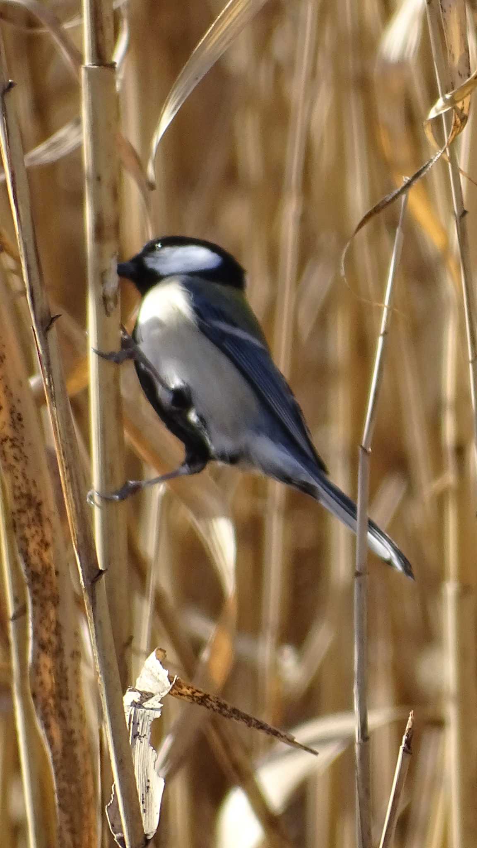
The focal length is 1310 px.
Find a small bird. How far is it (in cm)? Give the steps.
Position in the image: (222, 378)
Edges: (138, 254), (410, 576)
Size in pixels = √((410 - 138)² + (576 - 254)²) = 422 px
Real size ≈ 14.5 cm
Distance = focal length · real size / size in pixels = 1310 · 14.5 / 422 = 45.0 cm
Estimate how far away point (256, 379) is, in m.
0.450
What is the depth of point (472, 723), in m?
0.444
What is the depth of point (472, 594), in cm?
44.6
